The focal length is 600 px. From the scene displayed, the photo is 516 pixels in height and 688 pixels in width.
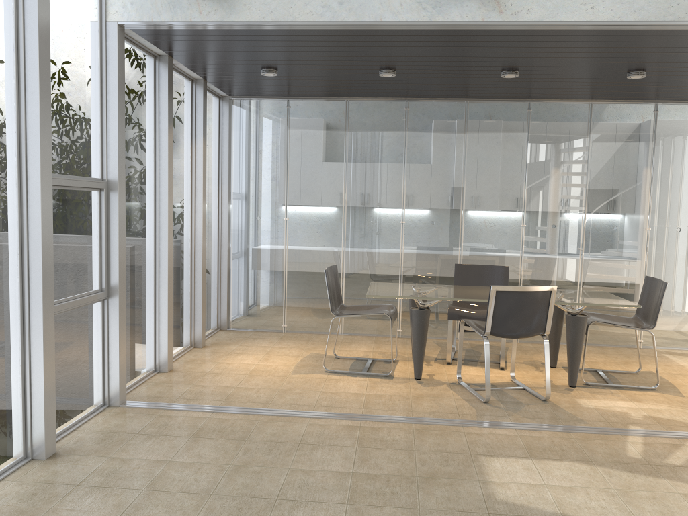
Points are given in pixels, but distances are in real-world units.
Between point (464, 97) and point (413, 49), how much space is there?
6.74 ft

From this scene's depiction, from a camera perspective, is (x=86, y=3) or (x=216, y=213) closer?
(x=86, y=3)

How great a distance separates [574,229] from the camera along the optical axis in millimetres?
6607

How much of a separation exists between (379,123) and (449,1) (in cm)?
283

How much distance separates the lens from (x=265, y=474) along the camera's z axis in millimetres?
3282

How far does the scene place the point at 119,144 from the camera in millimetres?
4165

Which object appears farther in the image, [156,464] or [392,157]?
[392,157]

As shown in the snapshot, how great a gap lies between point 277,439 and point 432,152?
3966 millimetres

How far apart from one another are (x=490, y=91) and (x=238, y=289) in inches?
140

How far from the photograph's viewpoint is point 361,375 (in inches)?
208

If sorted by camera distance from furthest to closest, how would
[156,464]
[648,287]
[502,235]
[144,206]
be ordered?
[502,235], [648,287], [144,206], [156,464]

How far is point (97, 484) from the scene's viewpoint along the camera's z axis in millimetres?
3113

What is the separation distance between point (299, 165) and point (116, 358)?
10.7ft

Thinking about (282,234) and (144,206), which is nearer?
(144,206)

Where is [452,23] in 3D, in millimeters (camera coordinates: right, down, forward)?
(705, -1527, 3874)

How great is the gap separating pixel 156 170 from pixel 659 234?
526 cm

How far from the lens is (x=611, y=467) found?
348 centimetres

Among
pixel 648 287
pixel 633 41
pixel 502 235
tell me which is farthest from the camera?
pixel 502 235

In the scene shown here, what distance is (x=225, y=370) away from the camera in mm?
5308

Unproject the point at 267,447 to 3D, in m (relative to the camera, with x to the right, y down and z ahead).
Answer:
(-0.47, 1.16, 3.64)

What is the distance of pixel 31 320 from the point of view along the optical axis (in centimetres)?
332

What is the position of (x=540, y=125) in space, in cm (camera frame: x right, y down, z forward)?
(215, -144, 651)

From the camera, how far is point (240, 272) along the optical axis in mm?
6976
